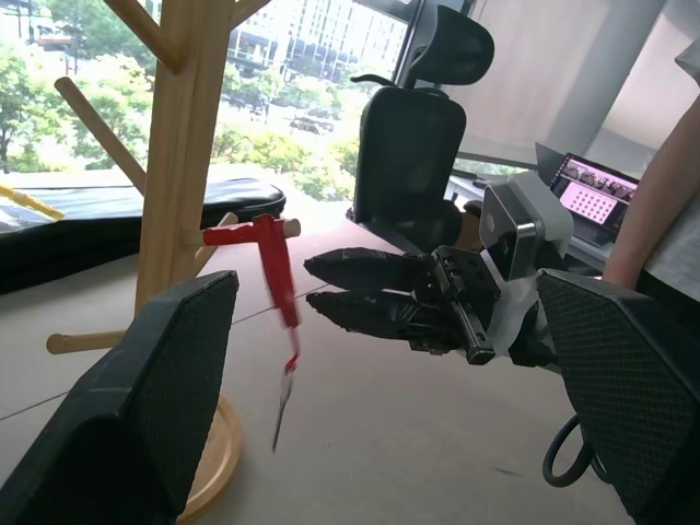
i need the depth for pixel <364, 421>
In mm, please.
Roughly 378 millimetres from the viewpoint.
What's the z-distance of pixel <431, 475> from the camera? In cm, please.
I'd estimate 34.7 centimetres.
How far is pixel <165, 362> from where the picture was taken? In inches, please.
2.6 inches or so.
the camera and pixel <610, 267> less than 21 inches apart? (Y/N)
N
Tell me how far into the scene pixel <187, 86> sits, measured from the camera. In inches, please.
7.0 inches.
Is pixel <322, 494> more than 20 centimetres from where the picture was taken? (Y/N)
Y
